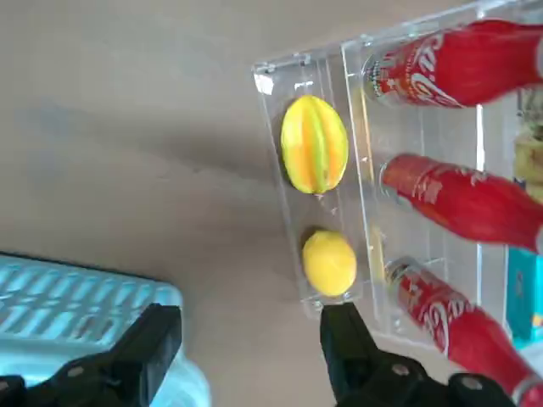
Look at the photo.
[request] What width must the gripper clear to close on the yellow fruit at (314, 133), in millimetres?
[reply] 70 mm
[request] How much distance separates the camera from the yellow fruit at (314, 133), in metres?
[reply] 0.323 m
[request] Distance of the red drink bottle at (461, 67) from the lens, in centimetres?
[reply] 18.9 cm
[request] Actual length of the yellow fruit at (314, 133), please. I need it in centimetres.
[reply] 10.1 cm
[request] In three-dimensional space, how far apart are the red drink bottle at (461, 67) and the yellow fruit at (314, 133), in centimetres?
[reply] 15.1 cm
